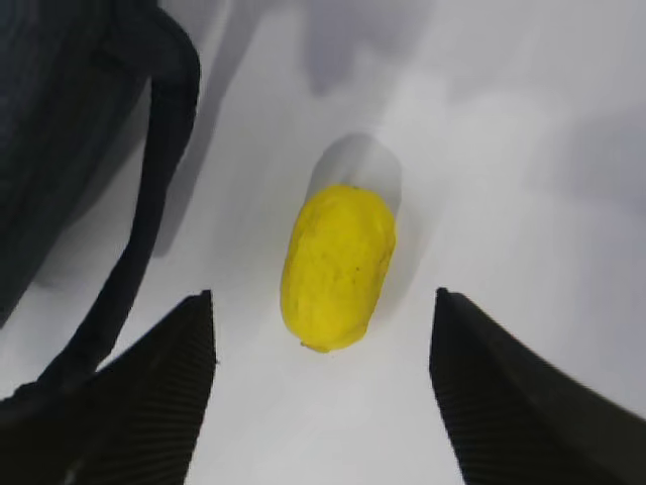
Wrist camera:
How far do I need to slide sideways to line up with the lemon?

right by 10 millimeters

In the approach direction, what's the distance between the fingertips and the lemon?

71 millimeters

